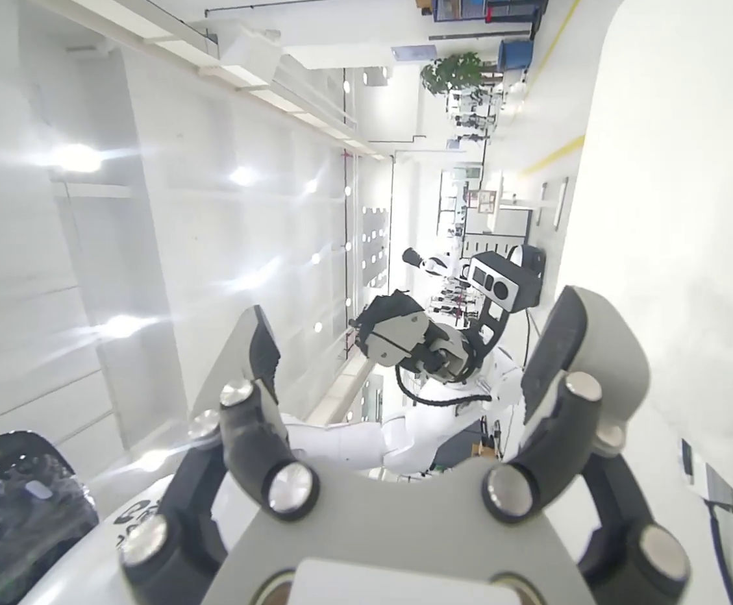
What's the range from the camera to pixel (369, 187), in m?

Depth: 7.514 m.

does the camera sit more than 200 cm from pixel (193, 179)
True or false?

true

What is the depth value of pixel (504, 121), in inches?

About 207.3 in.

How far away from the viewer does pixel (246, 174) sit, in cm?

Around 501.8 cm.

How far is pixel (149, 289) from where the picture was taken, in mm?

Approximately 3978 mm.

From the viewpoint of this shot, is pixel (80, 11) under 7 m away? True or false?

true

